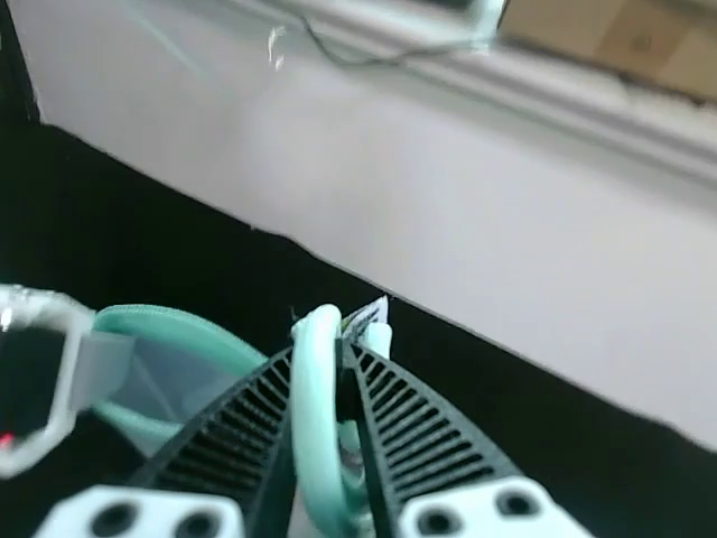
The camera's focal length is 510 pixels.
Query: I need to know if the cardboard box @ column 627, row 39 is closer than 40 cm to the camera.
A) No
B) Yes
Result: B
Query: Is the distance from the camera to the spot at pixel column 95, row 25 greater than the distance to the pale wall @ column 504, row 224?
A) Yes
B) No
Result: A
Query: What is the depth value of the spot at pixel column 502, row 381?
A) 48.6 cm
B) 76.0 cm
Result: A
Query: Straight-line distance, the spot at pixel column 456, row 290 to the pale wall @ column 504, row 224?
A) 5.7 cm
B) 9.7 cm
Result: B
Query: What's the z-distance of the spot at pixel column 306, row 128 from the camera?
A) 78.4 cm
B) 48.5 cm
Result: B
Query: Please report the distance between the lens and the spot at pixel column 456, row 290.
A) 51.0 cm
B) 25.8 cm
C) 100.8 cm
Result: A
